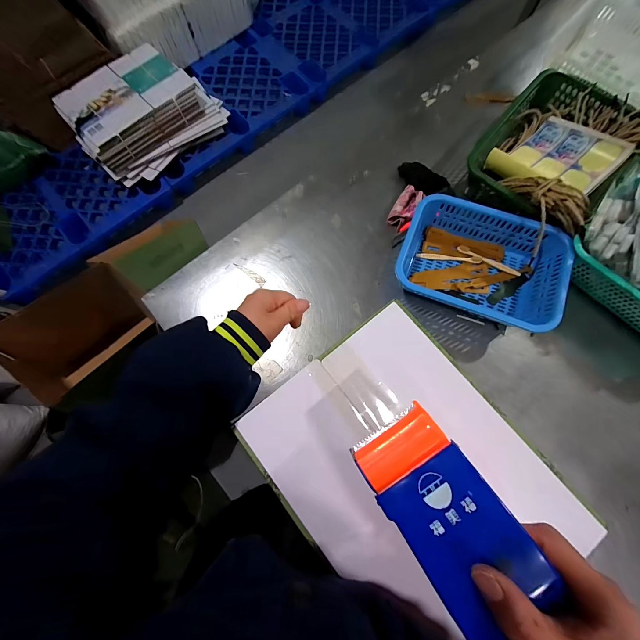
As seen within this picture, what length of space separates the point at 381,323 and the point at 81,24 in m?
1.986

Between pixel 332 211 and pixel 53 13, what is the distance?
1.626 m

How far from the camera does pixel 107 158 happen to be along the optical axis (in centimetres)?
132.8

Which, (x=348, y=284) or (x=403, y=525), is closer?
(x=403, y=525)

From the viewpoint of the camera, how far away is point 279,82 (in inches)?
62.23

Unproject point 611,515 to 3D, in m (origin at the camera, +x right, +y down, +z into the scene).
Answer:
(0.531, 0.357, 0.508)

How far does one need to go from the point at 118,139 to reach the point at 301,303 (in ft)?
5.168

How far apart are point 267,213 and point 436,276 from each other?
42.4cm

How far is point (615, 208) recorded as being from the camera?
1.703 ft

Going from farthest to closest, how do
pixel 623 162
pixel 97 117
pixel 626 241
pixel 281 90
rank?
pixel 281 90 → pixel 97 117 → pixel 623 162 → pixel 626 241

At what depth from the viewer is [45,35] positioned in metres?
1.206

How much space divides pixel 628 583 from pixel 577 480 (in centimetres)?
18.1

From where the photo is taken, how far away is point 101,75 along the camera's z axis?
1335mm

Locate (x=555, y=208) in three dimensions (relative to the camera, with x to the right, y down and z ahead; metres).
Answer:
(0.452, -0.215, 0.535)

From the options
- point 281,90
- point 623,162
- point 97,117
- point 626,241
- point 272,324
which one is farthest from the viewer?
point 281,90

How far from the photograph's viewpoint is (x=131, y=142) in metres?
1.342

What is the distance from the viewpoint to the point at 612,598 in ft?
0.531

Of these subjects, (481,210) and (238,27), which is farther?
(238,27)

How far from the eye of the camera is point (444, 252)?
63.7 centimetres

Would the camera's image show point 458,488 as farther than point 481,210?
No

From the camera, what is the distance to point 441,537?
0.191 m

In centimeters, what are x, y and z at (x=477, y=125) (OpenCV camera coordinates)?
(41.8, -51.5, 73.8)

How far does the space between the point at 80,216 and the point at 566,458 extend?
7.044ft
